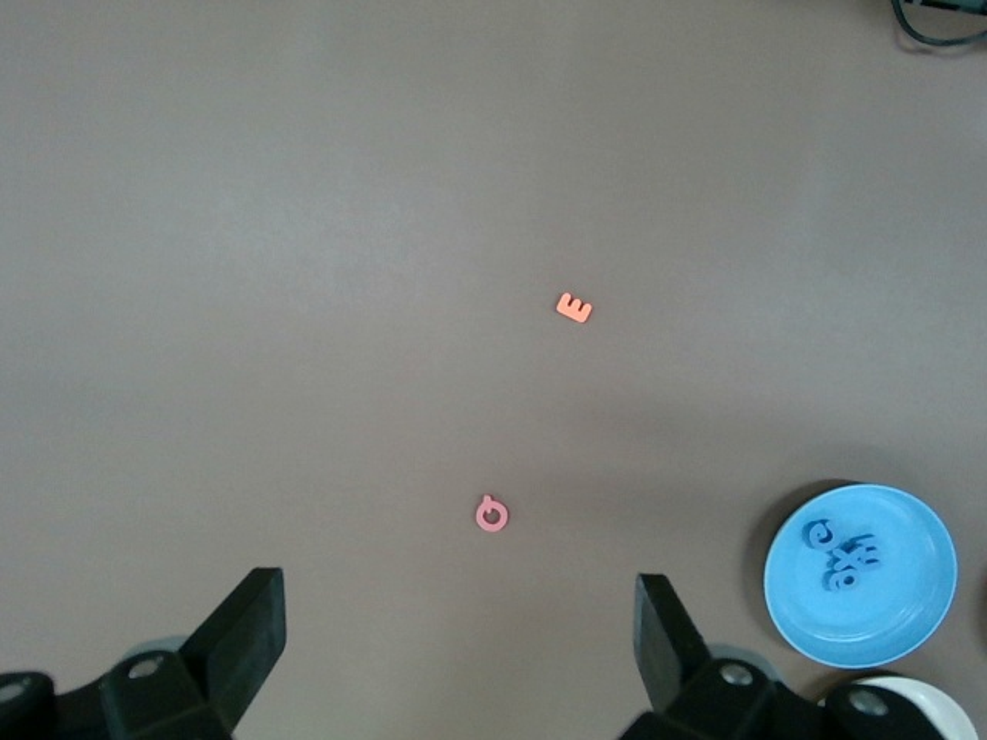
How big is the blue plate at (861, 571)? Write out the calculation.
Real size ≈ 19.9 cm
Edge pixels: (791, 645), (929, 507)
Apparent size = √((929 - 791)² + (645 - 507)²) = 195 px
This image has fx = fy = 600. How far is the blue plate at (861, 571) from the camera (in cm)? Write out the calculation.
Distance = focal length × real size / apparent size = 600 × 19.9 / 195 = 61.2 cm
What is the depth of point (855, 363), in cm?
61.4
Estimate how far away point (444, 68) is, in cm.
58.7
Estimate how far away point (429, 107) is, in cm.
59.0
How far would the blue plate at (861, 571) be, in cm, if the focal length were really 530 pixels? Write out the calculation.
Distance = focal length × real size / apparent size = 530 × 19.9 / 195 = 54.1 cm
